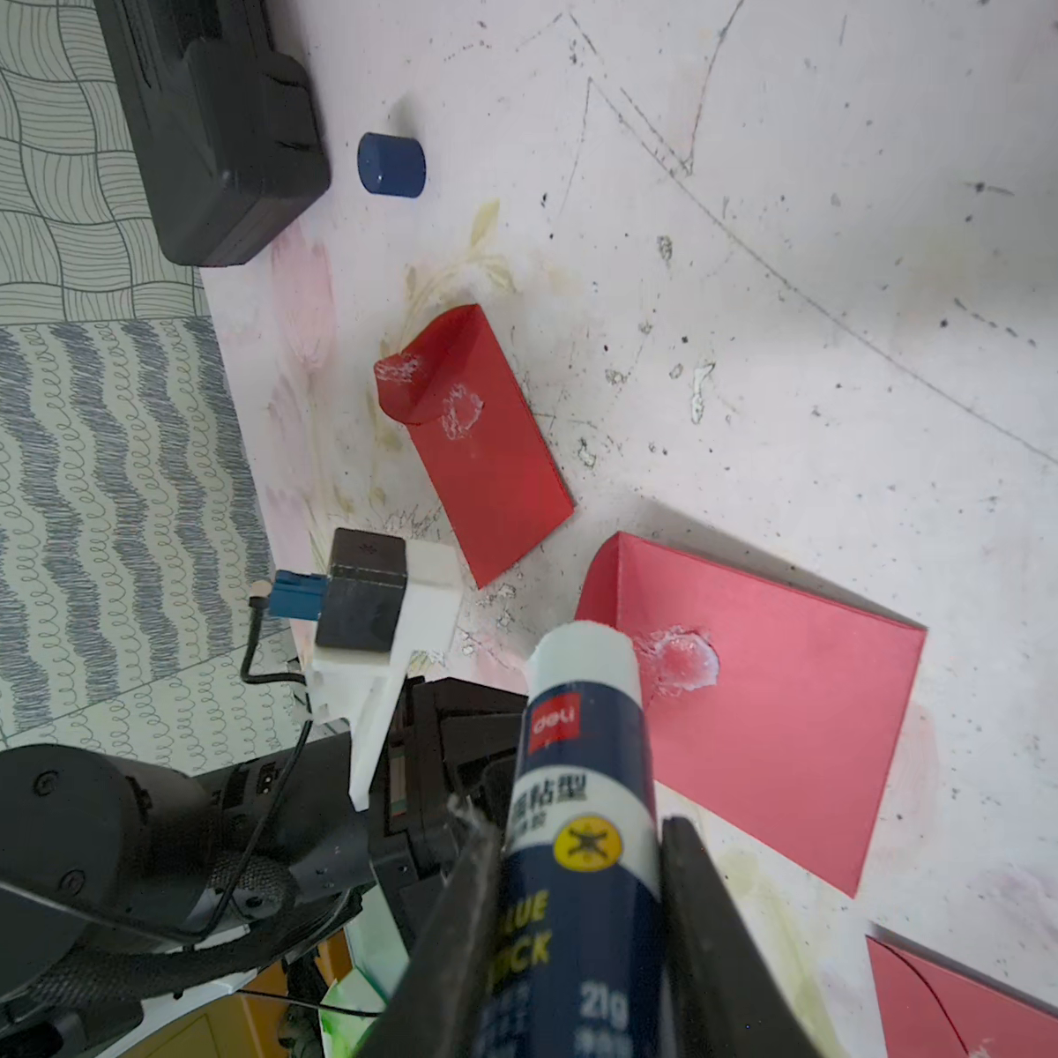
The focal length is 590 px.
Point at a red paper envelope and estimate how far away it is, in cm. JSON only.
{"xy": [778, 674], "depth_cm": 22.1}
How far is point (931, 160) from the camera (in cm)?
15.0
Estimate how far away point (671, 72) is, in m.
0.19
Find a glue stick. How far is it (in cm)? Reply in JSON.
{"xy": [577, 931], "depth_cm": 7.2}
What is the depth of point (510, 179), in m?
0.26
